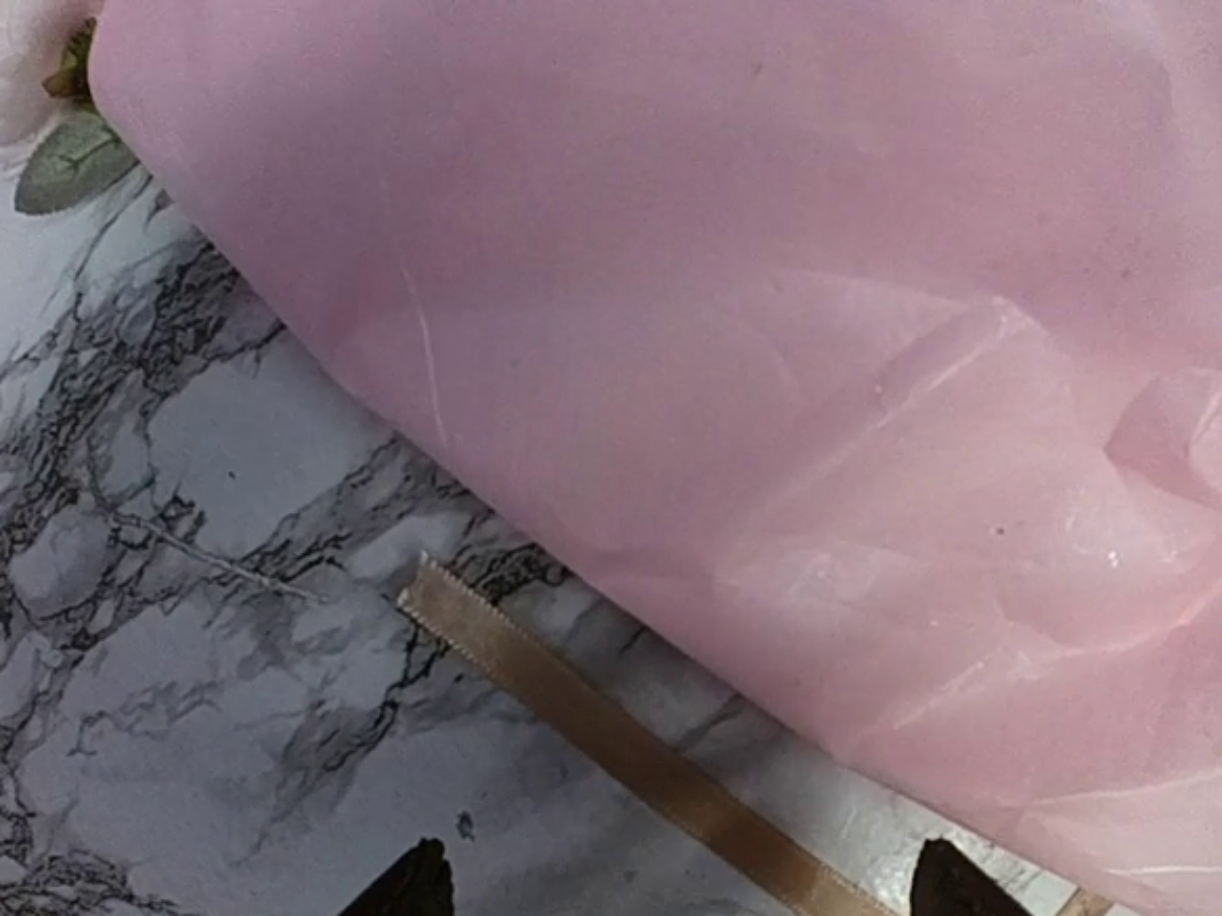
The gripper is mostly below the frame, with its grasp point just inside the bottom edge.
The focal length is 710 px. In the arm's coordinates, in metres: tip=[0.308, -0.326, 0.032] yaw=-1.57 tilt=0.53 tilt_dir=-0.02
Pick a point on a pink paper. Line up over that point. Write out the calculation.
Pink paper: pixel (950, 483)
Where the gripper would land: (678, 831)
Error right in the image ≈ 0.037 m
Error up in the image ≈ 0.057 m
Image right, in the arm's axes = (cos(yaw), sin(yaw)) = (cos(-1.57), sin(-1.57)) = (0.001, -1.000)
Image up, in the arm's axes = (-sin(yaw), cos(yaw)) = (1.000, 0.001)
Move = error right × image right + error up × image up = 0.037 × (0.001, -1.000) + 0.057 × (1.000, 0.001) = (0.057, -0.037) m
Target = tip + move = (0.308, -0.326) + (0.057, -0.037) = (0.365, -0.363) m
Distance to move = √(0.057² + (-0.037)²) = 0.068 m
Lined up already (within 0.02 m)? 0.068 ≥ 0.02, so no
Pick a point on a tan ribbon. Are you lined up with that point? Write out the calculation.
Tan ribbon: pixel (439, 602)
Where the gripper would land: (678, 831)
Error right in the image ≈ -0.042 m
Error up in the image ≈ 0.041 m
Image right, in the arm's axes = (cos(yaw), sin(yaw)) = (cos(-1.57), sin(-1.57)) = (0.001, -1.000)
Image up, in the arm's axes = (-sin(yaw), cos(yaw)) = (1.000, 0.001)
Move = error right × image right + error up × image up = -0.042 × (0.001, -1.000) + 0.041 × (1.000, 0.001) = (0.041, 0.042) m
Target = tip + move = (0.308, -0.326) + (0.041, 0.042) = (0.349, -0.284) m
Distance to move = √(0.041² + 0.042²) = 0.059 m
Lined up (within 0.02 m)? 0.059 ≥ 0.02, so no
